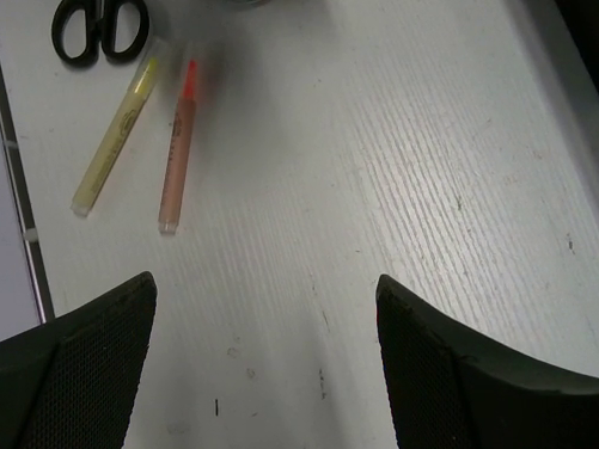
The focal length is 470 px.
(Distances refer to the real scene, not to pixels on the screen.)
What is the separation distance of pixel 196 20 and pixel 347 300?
199mm

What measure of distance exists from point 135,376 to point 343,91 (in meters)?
0.208

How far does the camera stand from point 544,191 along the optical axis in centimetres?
26.1

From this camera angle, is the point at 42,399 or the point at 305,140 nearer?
the point at 42,399

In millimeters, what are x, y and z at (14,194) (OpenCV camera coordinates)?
(-182, -20, 291)

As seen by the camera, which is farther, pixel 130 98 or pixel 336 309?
pixel 130 98

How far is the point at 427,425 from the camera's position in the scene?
9.7 centimetres

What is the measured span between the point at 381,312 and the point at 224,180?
16.3 cm

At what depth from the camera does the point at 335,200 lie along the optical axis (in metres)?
0.272

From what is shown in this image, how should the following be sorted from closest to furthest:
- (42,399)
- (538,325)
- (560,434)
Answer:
(560,434) < (42,399) < (538,325)

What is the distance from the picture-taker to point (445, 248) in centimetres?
26.1

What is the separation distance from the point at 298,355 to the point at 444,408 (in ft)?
0.588

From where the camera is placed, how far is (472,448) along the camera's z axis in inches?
2.93

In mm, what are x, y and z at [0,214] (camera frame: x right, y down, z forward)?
(-190, -7, 289)

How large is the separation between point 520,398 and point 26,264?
0.298 meters

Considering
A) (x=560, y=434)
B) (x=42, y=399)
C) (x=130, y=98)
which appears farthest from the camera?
(x=130, y=98)

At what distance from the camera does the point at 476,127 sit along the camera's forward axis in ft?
0.887

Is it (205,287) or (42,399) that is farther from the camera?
(205,287)

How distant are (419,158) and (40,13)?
10.56 inches

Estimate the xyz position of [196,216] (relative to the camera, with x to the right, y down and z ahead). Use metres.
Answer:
(-0.061, -0.005, 0.278)

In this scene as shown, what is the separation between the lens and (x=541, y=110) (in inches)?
10.56

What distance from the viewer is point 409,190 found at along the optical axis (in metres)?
0.268

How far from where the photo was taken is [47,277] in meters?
0.281
